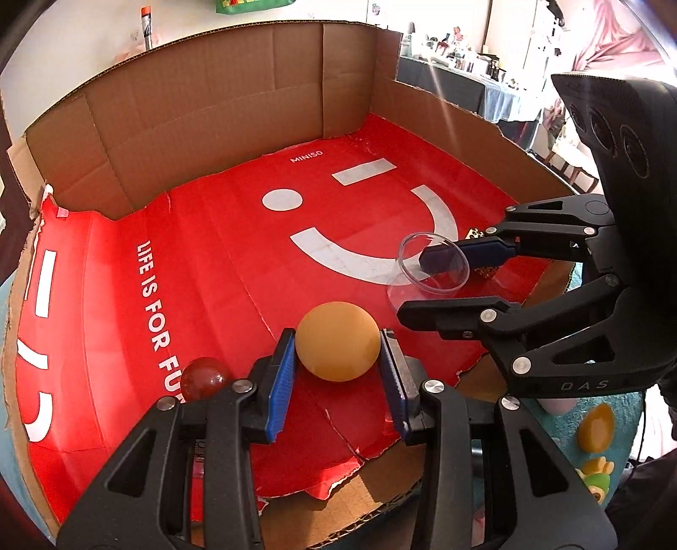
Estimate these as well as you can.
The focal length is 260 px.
If the robot picked up the orange puck and set it down at the cardboard tray at 212,106, would the object move farther from the camera or closer to the camera? farther
Imagine someone sliding the cardboard tray at 212,106 over to the orange puck. Right or left, in the image? right
Image-space vertical direction needed to move the orange puck onto the cardboard tray at 212,106: up or down? up
